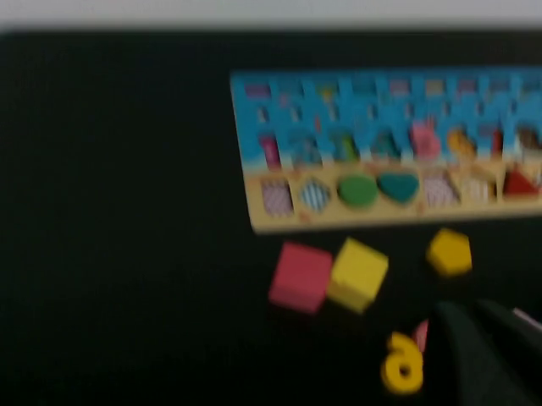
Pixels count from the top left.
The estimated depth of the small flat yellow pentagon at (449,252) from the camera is 17.5 inches.
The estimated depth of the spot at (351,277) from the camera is 15.7 inches.
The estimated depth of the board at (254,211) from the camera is 18.2 inches.
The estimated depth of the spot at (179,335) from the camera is 15.3 inches.
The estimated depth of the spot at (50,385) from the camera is 14.0 inches.
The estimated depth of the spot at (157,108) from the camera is 20.2 inches.
